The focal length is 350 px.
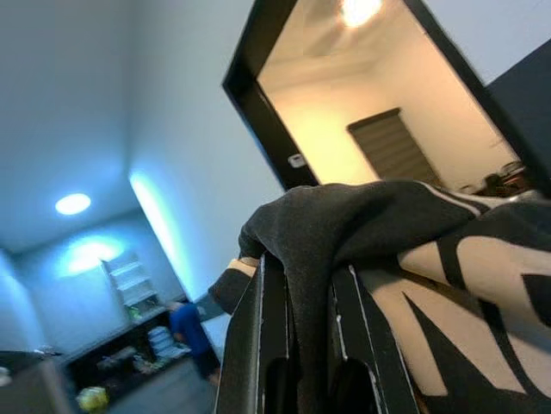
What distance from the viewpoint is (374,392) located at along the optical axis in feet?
0.21

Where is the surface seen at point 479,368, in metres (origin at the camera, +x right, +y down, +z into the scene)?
(0.047, 0.038, 0.081)

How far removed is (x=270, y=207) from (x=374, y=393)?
0.07 meters

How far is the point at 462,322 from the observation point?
87 mm

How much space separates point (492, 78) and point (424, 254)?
887mm

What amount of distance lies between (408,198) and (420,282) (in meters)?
0.03

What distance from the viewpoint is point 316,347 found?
79 mm

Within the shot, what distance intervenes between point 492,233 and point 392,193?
0.091 feet

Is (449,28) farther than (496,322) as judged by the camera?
Yes

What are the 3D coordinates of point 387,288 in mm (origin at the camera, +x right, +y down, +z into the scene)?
(29, 22, 93)

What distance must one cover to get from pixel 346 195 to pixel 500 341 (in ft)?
0.17

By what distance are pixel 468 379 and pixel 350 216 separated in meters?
0.05

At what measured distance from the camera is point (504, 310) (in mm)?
83

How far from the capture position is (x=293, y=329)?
0.08m

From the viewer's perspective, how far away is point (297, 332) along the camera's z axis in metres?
0.08

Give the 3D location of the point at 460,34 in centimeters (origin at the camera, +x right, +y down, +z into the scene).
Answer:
(43.5, -40.8, 83.0)

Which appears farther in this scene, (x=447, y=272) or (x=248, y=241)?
(x=248, y=241)

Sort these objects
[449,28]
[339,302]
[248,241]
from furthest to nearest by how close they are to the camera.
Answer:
[449,28] → [248,241] → [339,302]

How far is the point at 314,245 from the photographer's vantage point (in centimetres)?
8.9

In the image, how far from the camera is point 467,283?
8.6cm

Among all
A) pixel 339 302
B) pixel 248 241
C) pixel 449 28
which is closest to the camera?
pixel 339 302

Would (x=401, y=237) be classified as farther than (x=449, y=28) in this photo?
No

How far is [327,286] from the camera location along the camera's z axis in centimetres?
8.5
